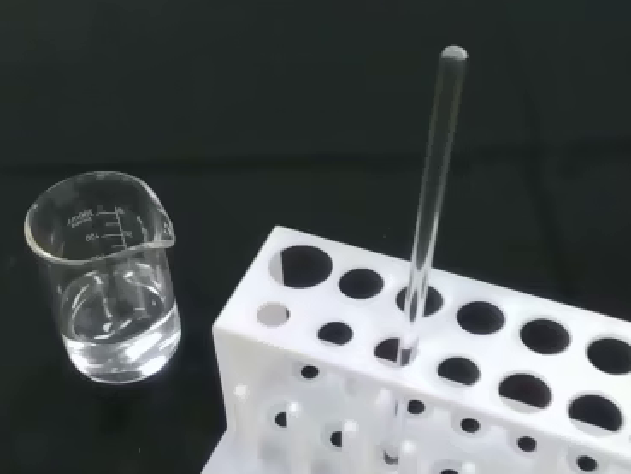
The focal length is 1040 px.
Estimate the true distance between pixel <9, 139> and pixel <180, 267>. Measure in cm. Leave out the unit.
18.4
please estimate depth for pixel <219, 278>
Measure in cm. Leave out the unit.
61.5
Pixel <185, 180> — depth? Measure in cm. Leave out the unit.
68.0
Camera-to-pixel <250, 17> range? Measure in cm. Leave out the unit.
81.1
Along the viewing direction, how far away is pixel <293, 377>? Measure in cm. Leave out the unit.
55.5
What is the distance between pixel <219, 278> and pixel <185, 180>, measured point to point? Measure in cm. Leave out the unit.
9.3
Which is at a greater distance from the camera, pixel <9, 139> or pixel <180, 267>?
pixel <9, 139>
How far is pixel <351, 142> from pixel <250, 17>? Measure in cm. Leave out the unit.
17.3
